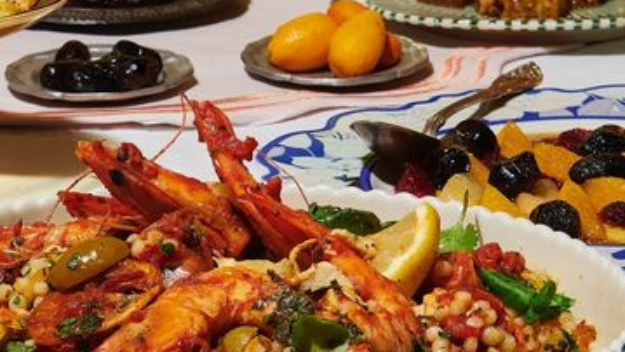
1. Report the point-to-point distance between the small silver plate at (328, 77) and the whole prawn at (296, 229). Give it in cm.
44 centimetres
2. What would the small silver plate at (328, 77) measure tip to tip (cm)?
10 centimetres
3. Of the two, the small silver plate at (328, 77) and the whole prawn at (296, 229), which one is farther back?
the small silver plate
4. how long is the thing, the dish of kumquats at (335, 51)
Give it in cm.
10 centimetres
